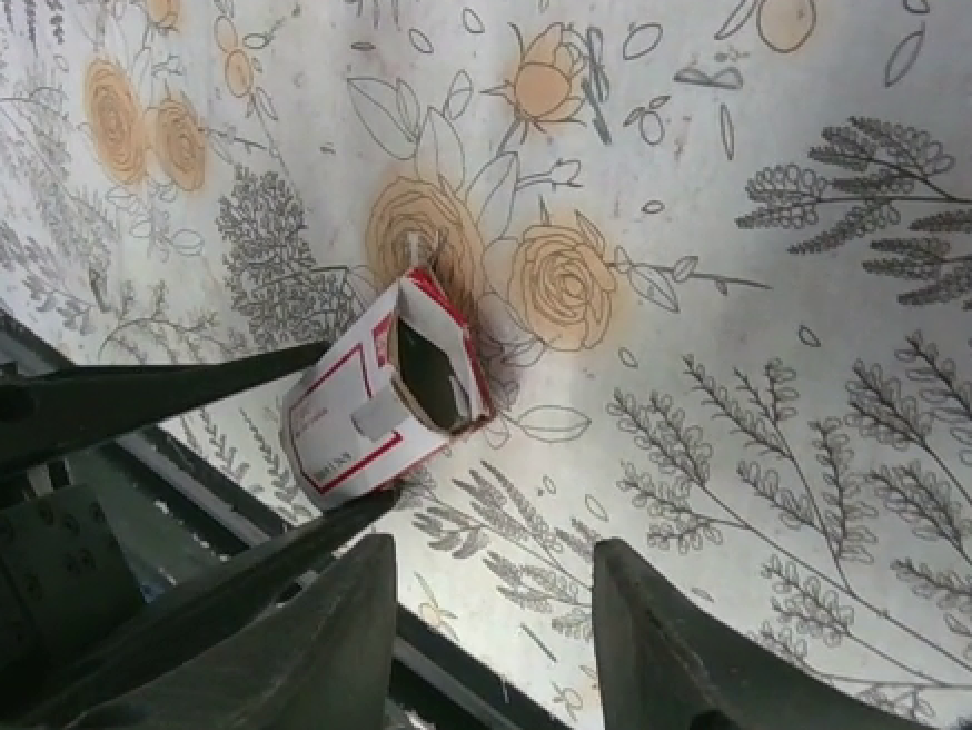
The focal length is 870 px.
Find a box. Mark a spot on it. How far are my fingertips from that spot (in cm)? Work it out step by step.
Where the fingertips would meet: pixel (493, 553), depth ≈ 14.9 cm
Box: pixel (397, 388), depth ≈ 19.3 cm
Ahead = object depth - fingertip depth = 19.3 - 14.9 = 4.4 cm
Right of the fingertips ≈ -2.1 cm
Down from the fingertips ≈ -3.1 cm
Total distance = sqrt(ahead^2 + right^2 + down^2) = sqrt(4.4^2 + (-2.1)^2 + (-3.1)^2) = 5.8 cm
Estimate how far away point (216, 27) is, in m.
0.226
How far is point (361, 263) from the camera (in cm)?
21.8
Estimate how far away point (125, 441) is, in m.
0.387
